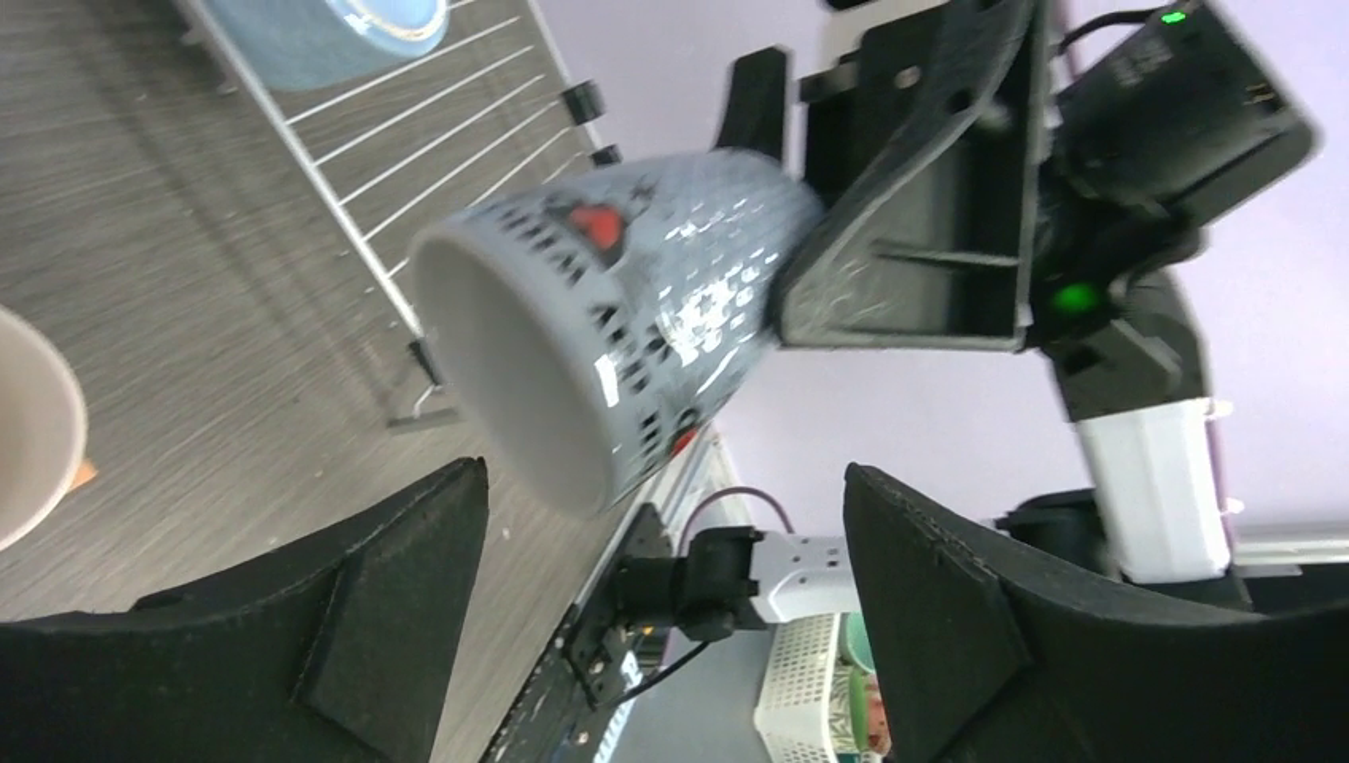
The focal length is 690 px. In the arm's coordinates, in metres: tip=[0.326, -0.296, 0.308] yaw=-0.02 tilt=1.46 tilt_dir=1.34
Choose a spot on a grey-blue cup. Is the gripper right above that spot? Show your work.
Grey-blue cup: pixel (315, 43)
Going straight down, the gripper lands at: (30, 581)
Error right in the image ≈ -0.013 m (measured parallel to the ground, though from here the point appears right of the landing spot)
Error up in the image ≈ 0.237 m
Image right, in the arm's axes = (cos(yaw), sin(yaw)) = (cos(-0.02), sin(-0.02)) = (1.000, -0.020)
Image up, in the arm's axes = (-sin(yaw), cos(yaw)) = (0.020, 1.000)
Move = error right · image right + error up · image up = -0.013 · (1.000, -0.020) + 0.237 · (0.020, 1.000) = (-0.008, 0.237) m
Target = tip + move = (0.326, -0.296) + (-0.008, 0.237) = (0.318, -0.059) m
Distance to move = √((-0.008)² + 0.237²) = 0.237 m
Lined up (within 0.02 m)? 0.237 ≥ 0.02, so no
